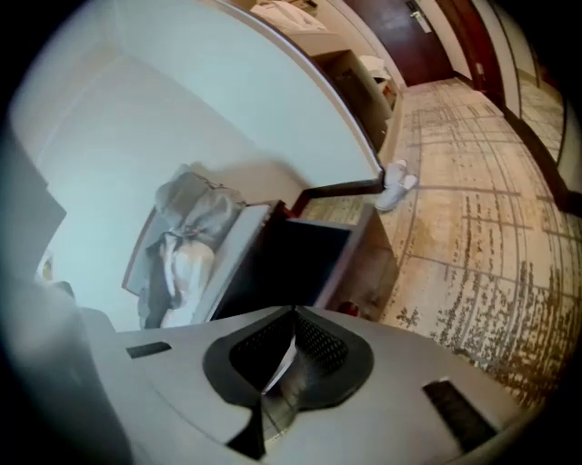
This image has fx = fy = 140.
Prompt: What's the depth of the spot at pixel (x=349, y=327) in this frame (metres)? Just the number.
Response: 0.069

Prompt: How far is the spot at pixel (x=322, y=197) from me, looking through this camera (metres)? Just the number.
Response: 1.073

Prompt: Tell me the depth offset from the spot at pixel (x=189, y=143) to the spot at pixel (x=249, y=152). Measure in metres. Just the number.
Response: 0.230

